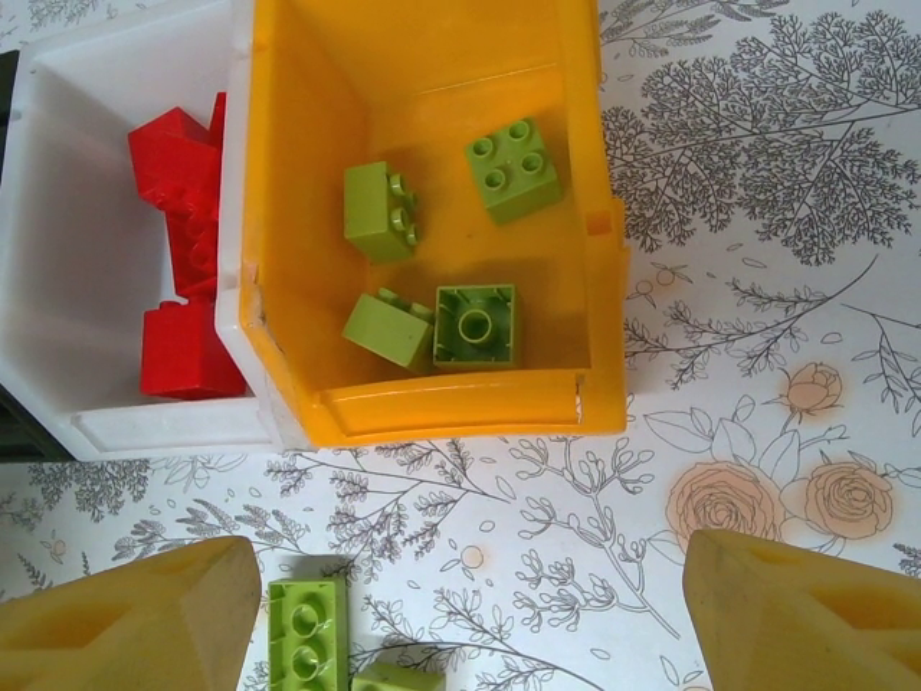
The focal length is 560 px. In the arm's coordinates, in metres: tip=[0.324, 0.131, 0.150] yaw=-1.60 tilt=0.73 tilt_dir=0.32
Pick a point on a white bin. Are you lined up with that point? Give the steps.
White bin: at (87, 288)
Spot straight below the gripper: (571, 512)
Offset right in the image: about -0.206 m
Offset up in the image: about 0.100 m
Image right, in the arm's axes = (cos(yaw), sin(yaw)) = (cos(-1.60), sin(-1.60)) = (-0.029, -1.000)
Image up, in the arm's axes = (-sin(yaw), cos(yaw)) = (1.000, -0.029)
Move = offset right * image right + offset up * image up = -0.206 * (-0.029, -1.000) + 0.100 * (1.000, -0.029) = (0.106, 0.203) m
New position = tip + move = (0.324, 0.131) + (0.106, 0.203) = (0.430, 0.334) m
Distance to move = sqrt(0.106^2 + 0.203^2) = 0.229 m
Lined up (within 0.02 m)? 0.229 >= 0.02, so no
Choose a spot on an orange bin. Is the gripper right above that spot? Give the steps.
Orange bin: at (605, 288)
Spot straight below the gripper: (571, 512)
Offset right in the image: about 0.022 m
Offset up in the image: about 0.065 m
Image right, in the arm's axes = (cos(yaw), sin(yaw)) = (cos(-1.60), sin(-1.60)) = (-0.029, -1.000)
Image up, in the arm's axes = (-sin(yaw), cos(yaw)) = (1.000, -0.029)
Move = offset right * image right + offset up * image up = 0.022 * (-0.029, -1.000) + 0.065 * (1.000, -0.029) = (0.064, -0.024) m
New position = tip + move = (0.324, 0.131) + (0.064, -0.024) = (0.388, 0.107) m
Distance to move = sqrt(0.064^2 + (-0.024)^2) = 0.068 m
Lined up (within 0.02 m)? 0.068 >= 0.02, so no
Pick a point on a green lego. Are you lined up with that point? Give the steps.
Green lego: at (307, 634)
Spot straight below the gripper: (571, 512)
Offset right in the image: about -0.110 m
Offset up in the image: about -0.048 m
Image right, in the arm's axes = (cos(yaw), sin(yaw)) = (cos(-1.60), sin(-1.60)) = (-0.029, -1.000)
Image up, in the arm's axes = (-sin(yaw), cos(yaw)) = (1.000, -0.029)
Move = offset right * image right + offset up * image up = -0.110 * (-0.029, -1.000) + (-0.048) * (1.000, -0.029) = (-0.045, 0.111) m
New position = tip + move = (0.324, 0.131) + (-0.045, 0.111) = (0.279, 0.242) m
Distance to move = sqrt((-0.045)^2 + 0.111^2) = 0.120 m
Lined up (within 0.02 m)? 0.120 >= 0.02, so no
